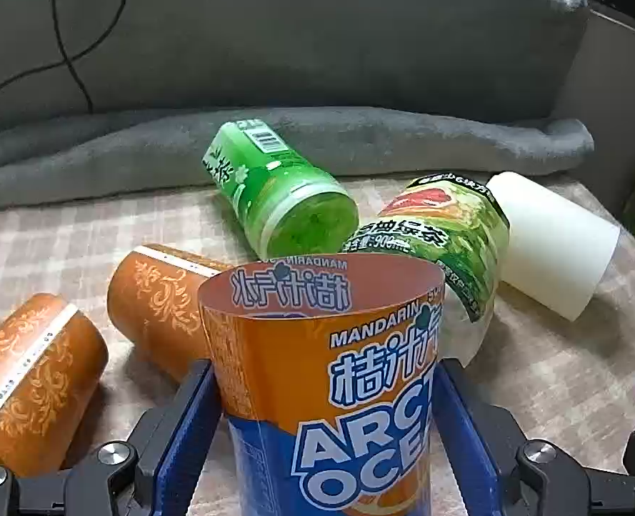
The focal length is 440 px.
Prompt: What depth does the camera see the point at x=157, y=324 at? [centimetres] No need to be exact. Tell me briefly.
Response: 18 cm from the camera.

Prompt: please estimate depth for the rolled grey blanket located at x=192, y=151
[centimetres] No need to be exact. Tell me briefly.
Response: 32 cm.

